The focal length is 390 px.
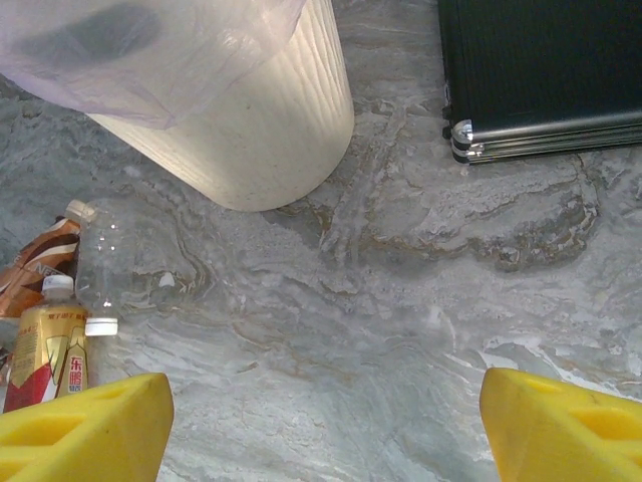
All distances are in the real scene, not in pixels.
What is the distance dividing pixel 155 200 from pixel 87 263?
0.11 m

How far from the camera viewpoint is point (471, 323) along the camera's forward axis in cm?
35.0

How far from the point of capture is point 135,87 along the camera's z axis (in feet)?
0.72

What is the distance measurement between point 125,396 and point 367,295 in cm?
32.0

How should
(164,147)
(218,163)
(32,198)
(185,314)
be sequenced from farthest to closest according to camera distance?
(32,198) > (185,314) > (218,163) > (164,147)

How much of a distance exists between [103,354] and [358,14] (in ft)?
1.74

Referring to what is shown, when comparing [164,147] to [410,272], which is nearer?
[164,147]

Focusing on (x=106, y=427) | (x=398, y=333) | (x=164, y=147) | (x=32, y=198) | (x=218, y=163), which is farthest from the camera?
(x=32, y=198)

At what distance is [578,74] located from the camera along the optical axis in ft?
1.10

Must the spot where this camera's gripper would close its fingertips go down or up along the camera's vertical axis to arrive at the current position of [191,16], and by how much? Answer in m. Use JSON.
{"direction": "up", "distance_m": 0.151}

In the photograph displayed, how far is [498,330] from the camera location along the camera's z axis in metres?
0.34

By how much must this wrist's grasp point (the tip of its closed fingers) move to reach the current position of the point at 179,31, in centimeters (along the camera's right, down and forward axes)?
(-7.6, -14.5, 11.0)

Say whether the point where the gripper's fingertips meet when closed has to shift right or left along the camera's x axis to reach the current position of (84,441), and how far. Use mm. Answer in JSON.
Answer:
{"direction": "left", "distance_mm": 41}

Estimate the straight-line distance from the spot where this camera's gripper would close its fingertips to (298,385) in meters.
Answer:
0.30

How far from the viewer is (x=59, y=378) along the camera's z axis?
39.6 centimetres

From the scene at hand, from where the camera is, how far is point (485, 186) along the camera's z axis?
38.9 cm

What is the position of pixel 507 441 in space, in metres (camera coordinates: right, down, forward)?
(0.041, 0.044, 0.086)

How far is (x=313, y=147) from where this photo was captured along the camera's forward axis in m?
0.38

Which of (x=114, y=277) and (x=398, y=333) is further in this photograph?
(x=114, y=277)

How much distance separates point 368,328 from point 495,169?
20.3cm

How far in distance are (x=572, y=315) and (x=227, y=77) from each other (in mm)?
328

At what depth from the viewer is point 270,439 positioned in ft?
1.20

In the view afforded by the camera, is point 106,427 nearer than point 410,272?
Yes

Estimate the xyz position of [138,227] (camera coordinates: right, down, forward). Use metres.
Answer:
(-0.234, -0.018, 0.498)

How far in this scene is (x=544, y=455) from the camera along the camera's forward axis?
7.0 centimetres

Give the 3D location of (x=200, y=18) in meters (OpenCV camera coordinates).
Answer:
(-0.064, -0.116, 0.202)

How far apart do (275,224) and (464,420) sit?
268mm
